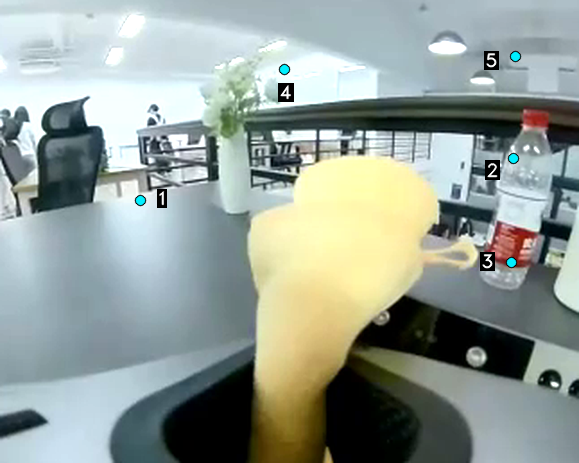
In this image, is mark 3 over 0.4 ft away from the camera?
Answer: yes
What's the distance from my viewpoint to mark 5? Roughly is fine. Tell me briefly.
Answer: About 12 ft.
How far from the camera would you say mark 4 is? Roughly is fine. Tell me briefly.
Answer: Maybe 18 ft.
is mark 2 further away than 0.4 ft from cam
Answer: yes
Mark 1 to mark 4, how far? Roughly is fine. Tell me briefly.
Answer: I get 20 ft.
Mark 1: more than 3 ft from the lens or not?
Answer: no
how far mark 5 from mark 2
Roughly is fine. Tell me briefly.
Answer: Somewhere around 20 ft.
